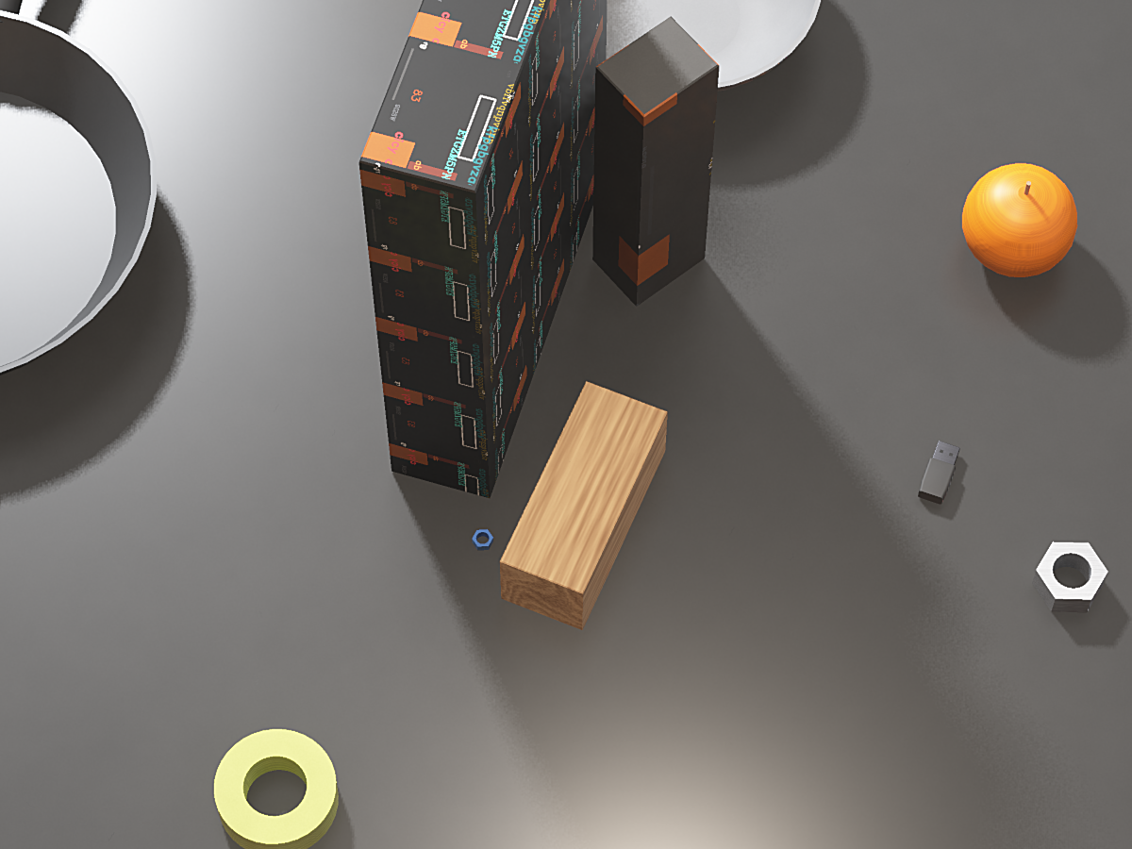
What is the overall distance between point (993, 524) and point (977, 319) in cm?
12.4

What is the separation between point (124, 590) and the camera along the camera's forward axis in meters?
1.693

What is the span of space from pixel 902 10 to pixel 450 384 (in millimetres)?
412

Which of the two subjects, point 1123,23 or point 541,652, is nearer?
point 541,652

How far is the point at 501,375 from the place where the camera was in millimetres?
1645

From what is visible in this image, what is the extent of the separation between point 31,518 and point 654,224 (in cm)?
36.2

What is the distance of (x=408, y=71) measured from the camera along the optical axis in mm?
1470

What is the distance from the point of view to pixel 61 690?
1.667m

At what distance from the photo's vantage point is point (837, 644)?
167.9cm

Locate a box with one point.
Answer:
[476,220]

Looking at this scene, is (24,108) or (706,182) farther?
(24,108)

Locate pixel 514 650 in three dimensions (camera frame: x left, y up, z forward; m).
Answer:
(0.026, -0.116, 1.677)

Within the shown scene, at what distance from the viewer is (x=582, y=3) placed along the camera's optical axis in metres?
1.585

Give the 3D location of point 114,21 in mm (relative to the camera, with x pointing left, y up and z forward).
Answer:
(257, 230, 1856)

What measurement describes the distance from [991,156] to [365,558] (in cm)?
42.2

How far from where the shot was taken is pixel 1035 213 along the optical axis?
1733mm

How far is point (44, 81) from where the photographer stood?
1.816 m

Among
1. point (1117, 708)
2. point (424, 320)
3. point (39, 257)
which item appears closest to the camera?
point (424, 320)
